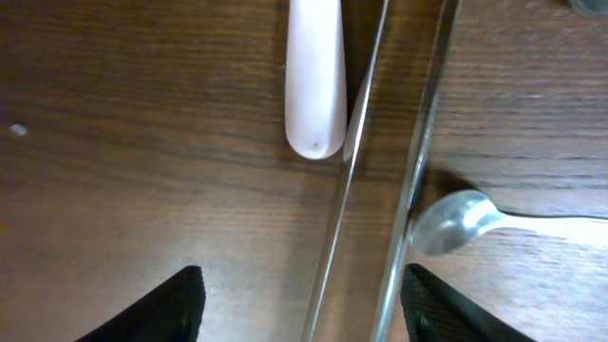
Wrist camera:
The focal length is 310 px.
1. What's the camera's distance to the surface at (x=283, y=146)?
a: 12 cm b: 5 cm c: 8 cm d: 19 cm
a
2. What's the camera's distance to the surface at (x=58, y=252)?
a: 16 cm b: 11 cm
a
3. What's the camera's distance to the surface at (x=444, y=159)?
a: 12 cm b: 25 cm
a
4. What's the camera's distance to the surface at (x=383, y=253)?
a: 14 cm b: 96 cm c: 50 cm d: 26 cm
a
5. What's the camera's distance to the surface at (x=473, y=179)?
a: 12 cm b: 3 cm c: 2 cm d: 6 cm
a
